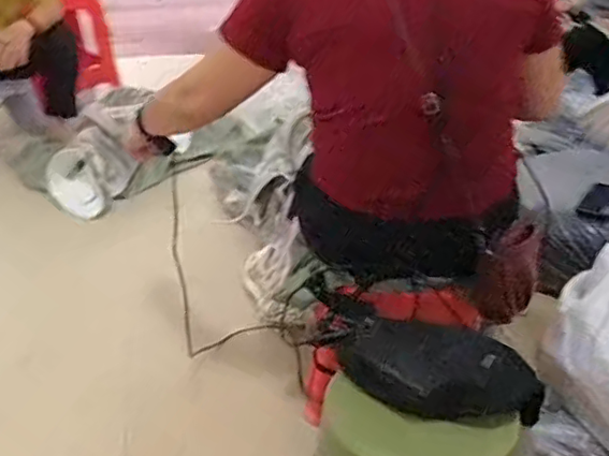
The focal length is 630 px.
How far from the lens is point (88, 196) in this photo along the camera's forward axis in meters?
1.836

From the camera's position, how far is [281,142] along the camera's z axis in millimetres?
1744

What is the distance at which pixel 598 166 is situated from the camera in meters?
1.652

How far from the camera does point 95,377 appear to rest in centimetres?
127.9

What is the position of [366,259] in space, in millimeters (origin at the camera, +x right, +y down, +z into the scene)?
(98, 49, 1000)

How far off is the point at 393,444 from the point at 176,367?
1.920ft

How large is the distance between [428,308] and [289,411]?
33.3cm

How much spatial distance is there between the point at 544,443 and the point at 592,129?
120.5 cm

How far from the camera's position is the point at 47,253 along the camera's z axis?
1.719 metres

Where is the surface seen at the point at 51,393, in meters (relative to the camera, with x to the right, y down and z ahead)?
(-0.497, 0.324, 1.246)

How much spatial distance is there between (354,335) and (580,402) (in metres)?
0.389

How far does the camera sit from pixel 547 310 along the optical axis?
1410 mm

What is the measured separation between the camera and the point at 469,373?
88.4 cm

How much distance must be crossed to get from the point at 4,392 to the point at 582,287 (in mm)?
1094

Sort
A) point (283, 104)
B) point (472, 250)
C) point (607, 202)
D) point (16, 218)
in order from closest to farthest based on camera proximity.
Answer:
point (472, 250), point (607, 202), point (16, 218), point (283, 104)

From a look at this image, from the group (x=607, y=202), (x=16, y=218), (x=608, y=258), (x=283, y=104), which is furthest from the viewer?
(x=283, y=104)

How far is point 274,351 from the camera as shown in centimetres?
127.5

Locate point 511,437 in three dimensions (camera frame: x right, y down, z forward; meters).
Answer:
(0.269, 0.272, 0.833)

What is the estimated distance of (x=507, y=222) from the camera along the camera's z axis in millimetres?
979

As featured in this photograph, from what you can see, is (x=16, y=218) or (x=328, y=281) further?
(x=16, y=218)

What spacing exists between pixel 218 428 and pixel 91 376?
1.037 ft

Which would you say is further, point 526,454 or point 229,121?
point 229,121

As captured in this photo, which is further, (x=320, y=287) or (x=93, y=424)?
(x=93, y=424)
